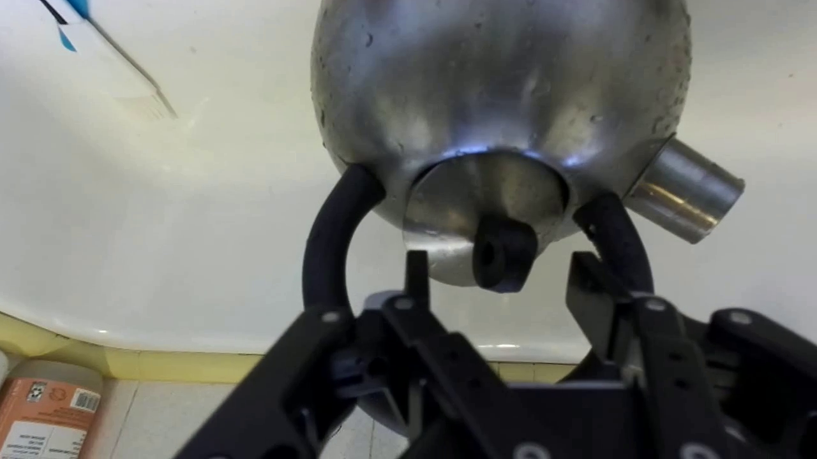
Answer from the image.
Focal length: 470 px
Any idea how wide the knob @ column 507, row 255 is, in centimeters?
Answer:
2.0 centimeters
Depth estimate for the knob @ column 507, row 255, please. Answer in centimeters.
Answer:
14.7 centimeters
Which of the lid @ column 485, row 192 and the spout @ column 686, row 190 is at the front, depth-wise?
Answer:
The lid
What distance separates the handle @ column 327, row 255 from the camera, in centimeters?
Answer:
15.2 centimeters
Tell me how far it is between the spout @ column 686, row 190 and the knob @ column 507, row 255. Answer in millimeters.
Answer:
86 millimeters
